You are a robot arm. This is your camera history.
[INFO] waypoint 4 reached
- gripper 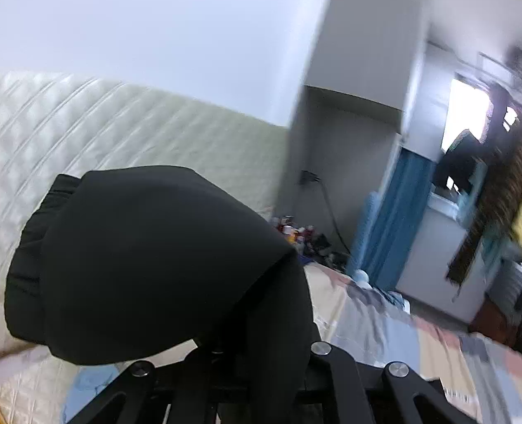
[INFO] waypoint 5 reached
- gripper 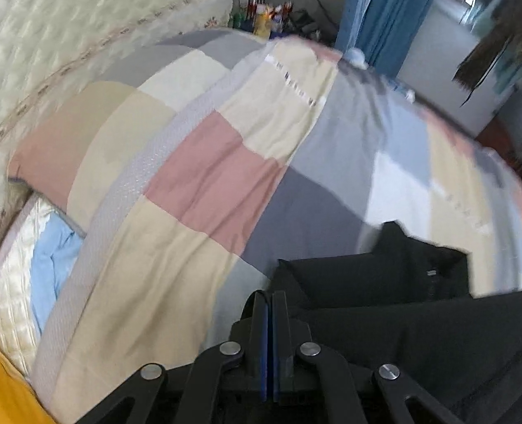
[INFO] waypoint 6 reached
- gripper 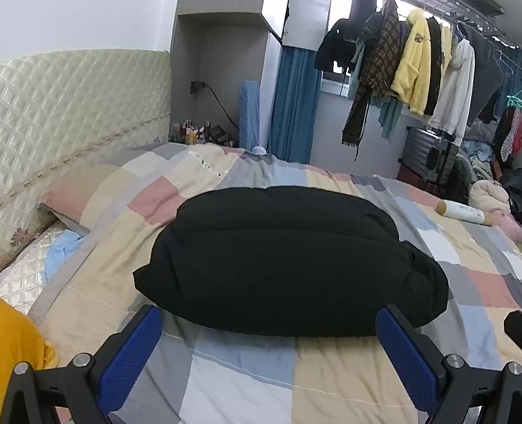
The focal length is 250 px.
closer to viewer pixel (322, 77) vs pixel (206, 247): pixel (206, 247)
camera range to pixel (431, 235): 29 inches
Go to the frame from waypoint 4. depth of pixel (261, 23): 29 inches
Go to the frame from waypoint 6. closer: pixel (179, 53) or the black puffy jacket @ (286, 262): the black puffy jacket @ (286, 262)
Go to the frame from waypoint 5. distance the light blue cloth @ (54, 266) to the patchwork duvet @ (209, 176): 11 inches
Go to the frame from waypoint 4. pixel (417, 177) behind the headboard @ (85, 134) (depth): 55 inches
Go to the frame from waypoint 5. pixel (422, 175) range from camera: 19 inches
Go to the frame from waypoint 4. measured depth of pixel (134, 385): 2 inches
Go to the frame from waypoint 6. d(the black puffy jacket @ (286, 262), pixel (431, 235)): 27 inches
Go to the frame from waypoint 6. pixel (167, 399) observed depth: 10 inches
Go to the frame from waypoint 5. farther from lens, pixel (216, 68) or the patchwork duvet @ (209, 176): pixel (216, 68)
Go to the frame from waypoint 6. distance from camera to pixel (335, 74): 80 inches
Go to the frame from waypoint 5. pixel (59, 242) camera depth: 12 inches
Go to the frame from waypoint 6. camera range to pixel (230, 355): 13 inches
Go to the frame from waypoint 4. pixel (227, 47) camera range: 27 inches
